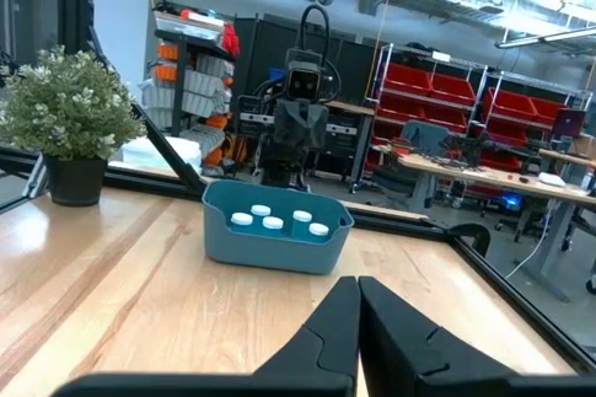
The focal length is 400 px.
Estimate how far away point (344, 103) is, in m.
4.47
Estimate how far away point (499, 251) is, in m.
3.64
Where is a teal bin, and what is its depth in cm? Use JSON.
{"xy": [236, 247], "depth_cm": 50.8}
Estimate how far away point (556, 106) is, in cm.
450.5
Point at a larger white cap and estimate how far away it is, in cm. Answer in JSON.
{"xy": [261, 210], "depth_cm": 56.1}
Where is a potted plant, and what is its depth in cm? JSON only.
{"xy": [64, 117], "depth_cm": 51.4}
